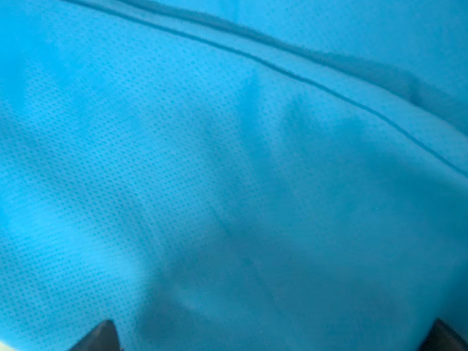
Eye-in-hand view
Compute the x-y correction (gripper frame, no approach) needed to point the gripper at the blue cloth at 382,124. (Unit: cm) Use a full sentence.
To center the blue cloth at 382,124 on the tool axis, the gripper moves 3.1 cm to the right and 5.7 cm up.
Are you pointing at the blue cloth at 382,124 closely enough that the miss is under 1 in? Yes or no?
No.
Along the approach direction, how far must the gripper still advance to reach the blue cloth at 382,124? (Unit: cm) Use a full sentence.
The gripper's remaining advance to be level with the blue cloth at 382,124 is 1.9 cm.
